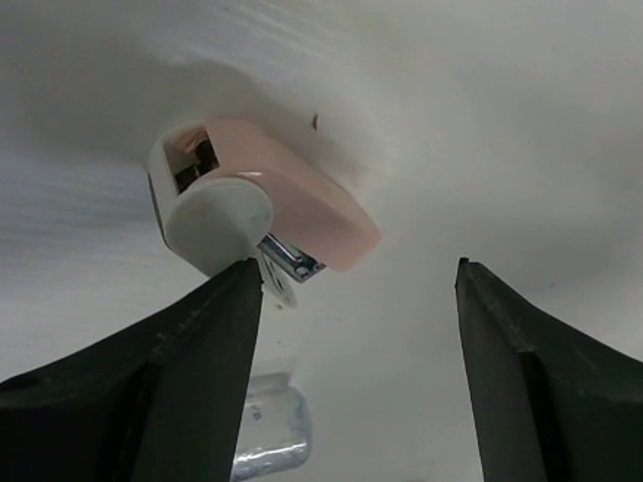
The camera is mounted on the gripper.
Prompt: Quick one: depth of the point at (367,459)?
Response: about 34.2 cm

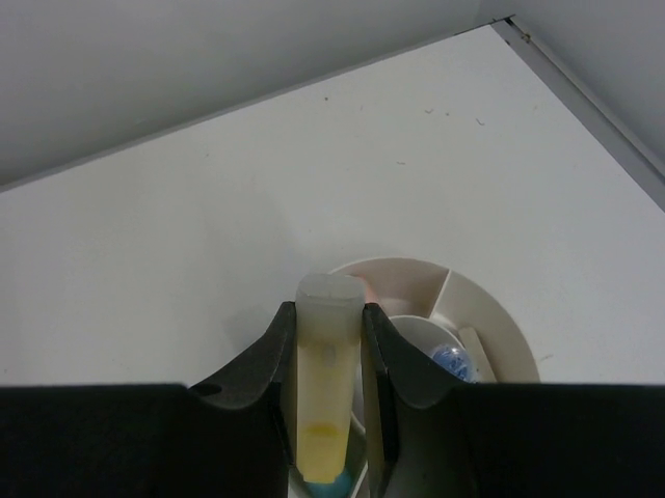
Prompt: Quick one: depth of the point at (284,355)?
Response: about 9.6 cm

